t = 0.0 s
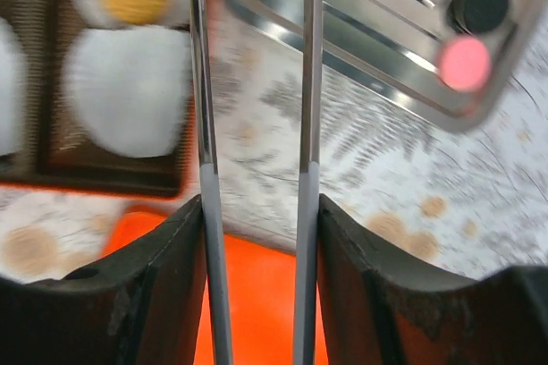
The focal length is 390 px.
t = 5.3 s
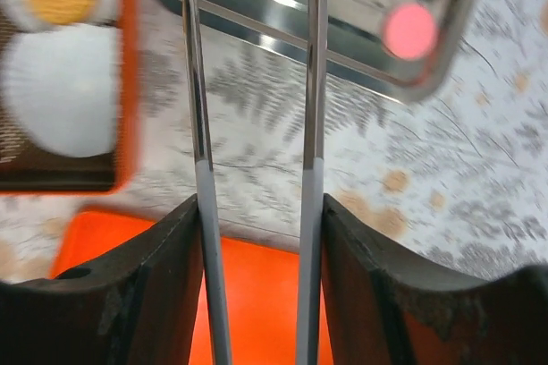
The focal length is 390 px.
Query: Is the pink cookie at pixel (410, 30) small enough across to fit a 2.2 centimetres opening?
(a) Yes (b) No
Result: b
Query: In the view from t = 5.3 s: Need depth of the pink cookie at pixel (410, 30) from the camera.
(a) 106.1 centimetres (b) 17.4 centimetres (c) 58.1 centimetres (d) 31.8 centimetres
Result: d
